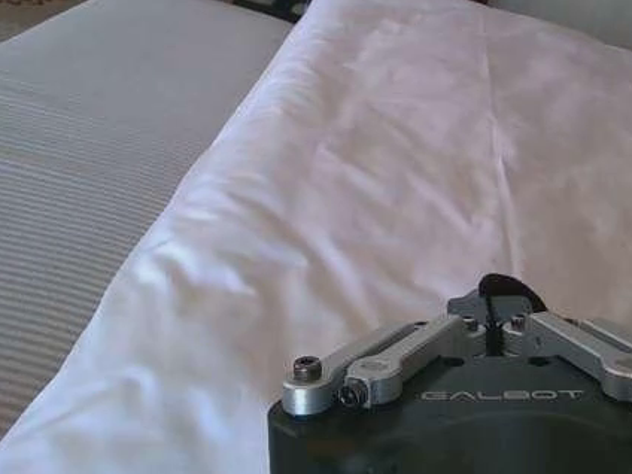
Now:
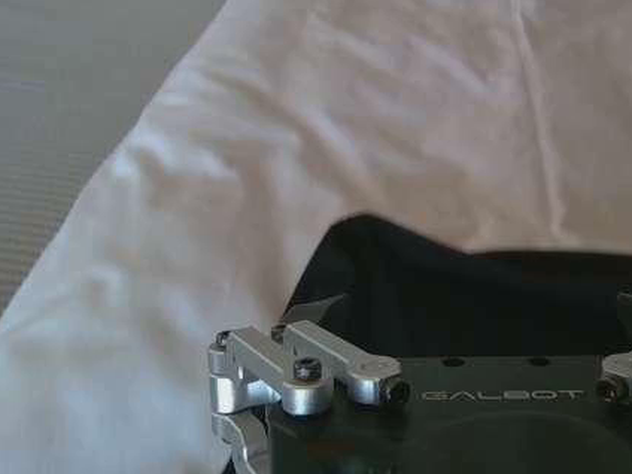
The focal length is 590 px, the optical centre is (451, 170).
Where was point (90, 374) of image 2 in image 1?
[124, 468]
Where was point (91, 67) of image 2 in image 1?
[102, 162]
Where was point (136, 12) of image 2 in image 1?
[148, 113]
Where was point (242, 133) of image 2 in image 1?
[259, 252]
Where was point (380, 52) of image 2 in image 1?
[380, 186]
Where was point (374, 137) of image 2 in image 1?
[372, 266]
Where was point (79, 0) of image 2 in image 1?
[96, 97]
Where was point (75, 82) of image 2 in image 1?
[85, 175]
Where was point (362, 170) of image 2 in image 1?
[361, 296]
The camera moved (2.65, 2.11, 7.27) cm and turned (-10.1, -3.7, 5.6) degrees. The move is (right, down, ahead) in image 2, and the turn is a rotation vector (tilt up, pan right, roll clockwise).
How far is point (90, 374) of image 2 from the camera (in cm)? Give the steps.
Match in image 1: (124, 468)
Lens distortion: small
With the camera's turn undone = (124, 468) rotated by (10.1, 3.7, -5.6) degrees = (215, 365)
Parallax in x = 215 - 90 = 125 px
Pixels from centre = 215 - 451 = -236 px
Depth = (focal length × move right - pixels from centre × move ahead) / parallax = (590 × 2.65 - (-236) × 7.27) / 125 = (1563.5 - (-1715.72)) / 125 = 3279.22 / 125 = 26.2 cm
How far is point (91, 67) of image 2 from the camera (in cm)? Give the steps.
Match in image 1: (102, 162)
Lens distortion: small
With the camera's turn undone = (102, 162) rotated by (10.1, 3.7, -5.6) degrees = (143, 91)
Parallax in x = 143 - 91 = 52 px
Pixels from centre = 143 - 451 = -308 px
Depth = (focal length × move right - pixels from centre × move ahead) / parallax = (590 × 2.65 - (-308) × 7.27) / 52 = (1563.5 - (-2239.16)) / 52 = 3802.66 / 52 = 73.1 cm
